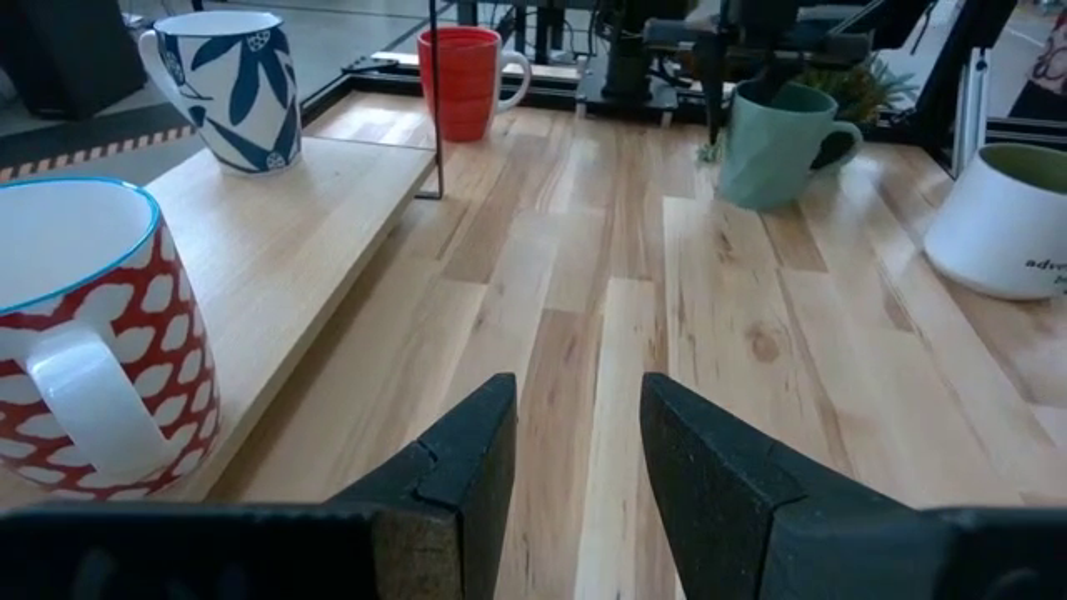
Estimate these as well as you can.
Question: How far does the camera sit from the white handle located at [90, 397]?
Answer: 143 mm.

Question: Need depth of the red mug located at [472, 55] from the camera.
Answer: 535 mm.

Question: Tell me how long the white handle located at [90, 397] is, end to end.
Answer: 52 mm.

